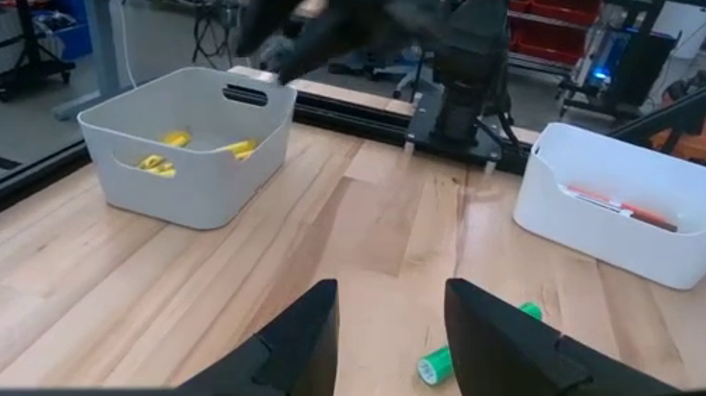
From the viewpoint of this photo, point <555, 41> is 13 ft away.
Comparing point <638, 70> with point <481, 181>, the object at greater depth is point <638, 70>.
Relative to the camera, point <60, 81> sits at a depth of 9 ft.
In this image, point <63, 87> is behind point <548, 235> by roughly 8 ft.
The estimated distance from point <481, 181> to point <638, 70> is 12 ft.
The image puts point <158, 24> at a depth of 12 ft.
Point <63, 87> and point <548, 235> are 10 ft apart.
